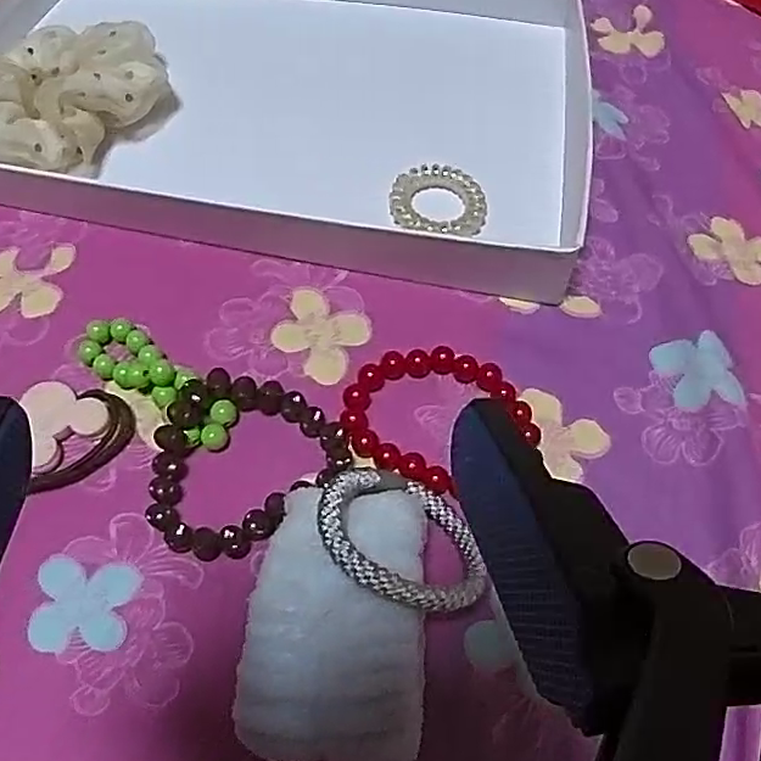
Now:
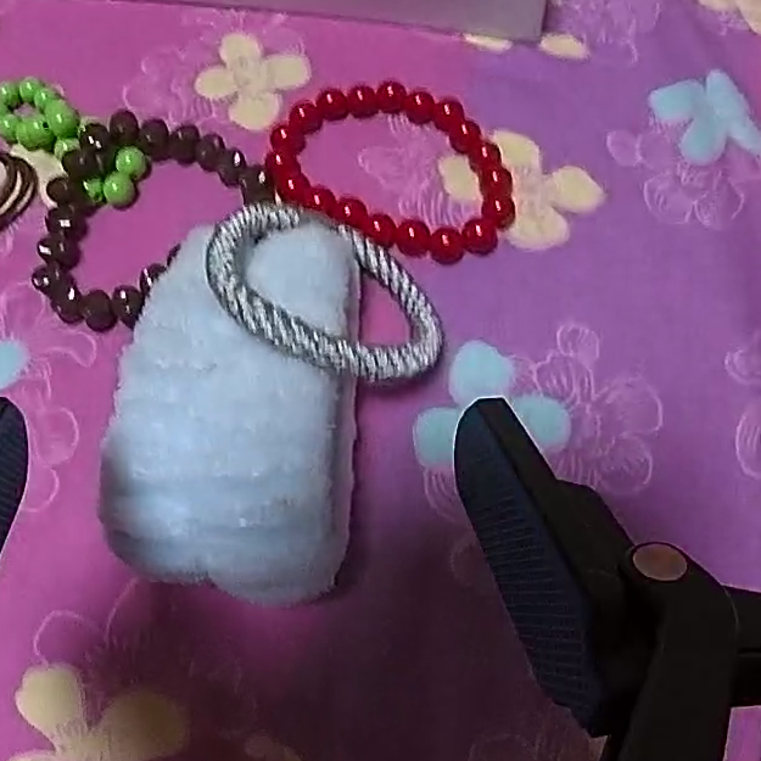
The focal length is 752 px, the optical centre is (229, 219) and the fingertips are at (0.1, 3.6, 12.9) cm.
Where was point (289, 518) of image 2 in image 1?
[381, 718]
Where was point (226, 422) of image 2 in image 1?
[338, 651]
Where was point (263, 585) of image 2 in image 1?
out of view
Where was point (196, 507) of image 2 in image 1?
[315, 713]
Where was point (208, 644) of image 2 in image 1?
out of view
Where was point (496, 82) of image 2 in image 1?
[525, 343]
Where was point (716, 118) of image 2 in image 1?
[704, 376]
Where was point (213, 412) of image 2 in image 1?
[329, 644]
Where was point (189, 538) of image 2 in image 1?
[309, 736]
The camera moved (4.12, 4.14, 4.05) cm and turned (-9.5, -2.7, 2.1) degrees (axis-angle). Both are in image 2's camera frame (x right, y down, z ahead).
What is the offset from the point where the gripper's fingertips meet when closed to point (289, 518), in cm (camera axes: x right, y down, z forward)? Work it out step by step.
Same point in image 1: (381, 718)
Lens distortion: too large to triangulate
Depth ≈ 12.9 cm
Right of the camera ≈ 1.1 cm
Down from the camera ≈ 5.4 cm
Offset = (right, down, depth) - fingertips = (1.1, 5.4, 12.9) - (0.1, 3.6, 12.9) = (1.0, 1.8, 0.0) cm
Would the fingertips close on that exact spot? maybe
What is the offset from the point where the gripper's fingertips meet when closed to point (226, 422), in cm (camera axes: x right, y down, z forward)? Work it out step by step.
Same point in image 1: (338, 651)
Lens distortion: too large to triangulate
Depth ≈ 14.0 cm
Right of the camera = (x - centre x) × depth / focal length = (226 - 229) × 14.0 / 752 = -0.1 cm
Down from the camera = (y - centre y) × depth / focal length = (422 - 219) × 14.0 / 752 = 3.8 cm
Offset = (right, down, depth) - fingertips = (-0.1, 3.8, 14.0) - (0.1, 3.6, 12.9) = (-0.2, 0.2, 1.1) cm
Would the fingertips close on that exact spot? maybe
